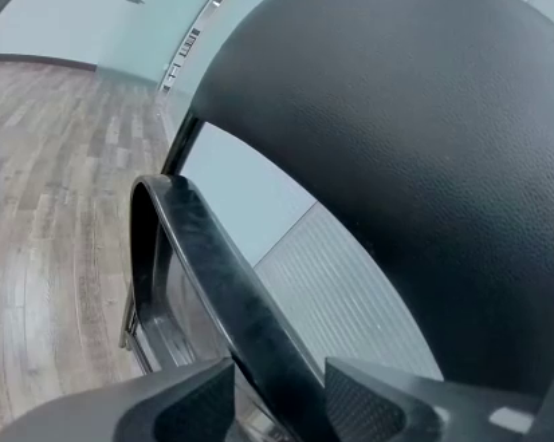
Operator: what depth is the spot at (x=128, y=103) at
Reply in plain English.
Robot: The range from the camera to the spot at (x=128, y=103) is 171.8 cm.
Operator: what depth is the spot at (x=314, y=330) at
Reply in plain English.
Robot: The range from the camera to the spot at (x=314, y=330) is 59.4 cm.
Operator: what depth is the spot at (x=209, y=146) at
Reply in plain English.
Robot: The range from the camera to the spot at (x=209, y=146) is 114.8 cm.
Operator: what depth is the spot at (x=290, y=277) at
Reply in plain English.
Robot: The range from the camera to the spot at (x=290, y=277) is 68.3 cm.
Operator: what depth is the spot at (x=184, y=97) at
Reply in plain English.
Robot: The range from the camera to the spot at (x=184, y=97) is 157.1 cm.
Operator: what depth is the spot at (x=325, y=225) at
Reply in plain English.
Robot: The range from the camera to the spot at (x=325, y=225) is 60.7 cm.
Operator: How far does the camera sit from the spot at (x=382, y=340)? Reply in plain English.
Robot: The picture puts the spot at (x=382, y=340) at a depth of 44.5 cm.
